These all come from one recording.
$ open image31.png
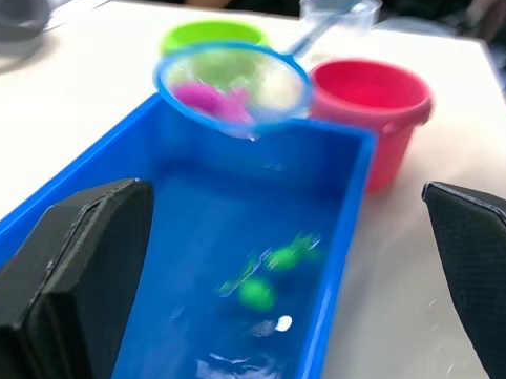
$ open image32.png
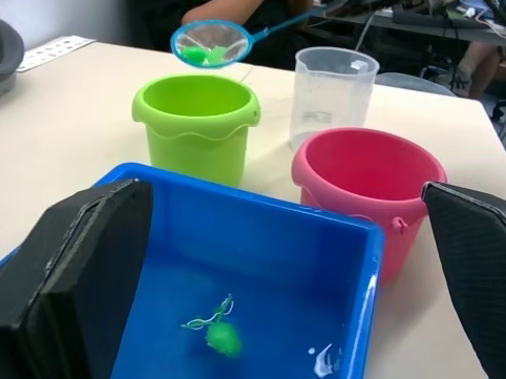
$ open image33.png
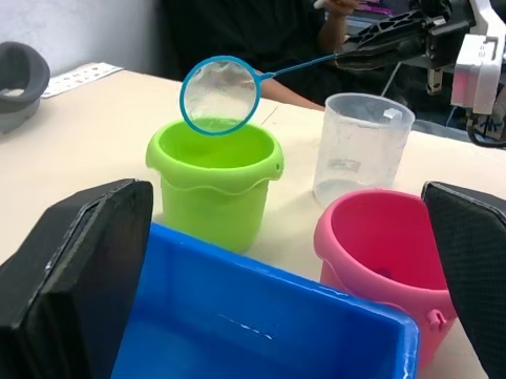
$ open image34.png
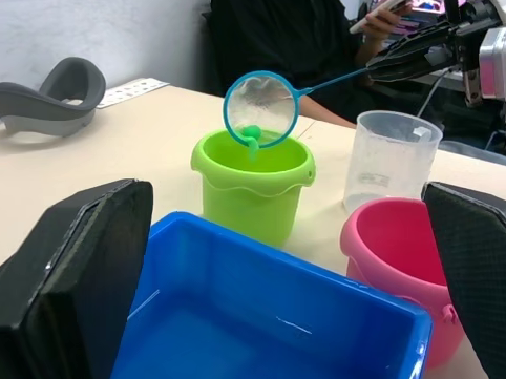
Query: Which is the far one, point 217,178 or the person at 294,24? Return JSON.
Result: {"value": "person at 294,24"}
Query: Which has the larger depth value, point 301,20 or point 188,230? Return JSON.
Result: {"value": "point 301,20"}
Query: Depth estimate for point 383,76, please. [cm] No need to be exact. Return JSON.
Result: {"value_cm": 39}
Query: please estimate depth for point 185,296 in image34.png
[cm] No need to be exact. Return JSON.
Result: {"value_cm": 33}
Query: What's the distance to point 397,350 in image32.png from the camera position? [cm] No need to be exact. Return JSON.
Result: {"value_cm": 29}
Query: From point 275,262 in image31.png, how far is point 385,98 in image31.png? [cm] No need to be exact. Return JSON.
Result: {"value_cm": 22}
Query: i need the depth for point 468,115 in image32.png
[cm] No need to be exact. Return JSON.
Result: {"value_cm": 63}
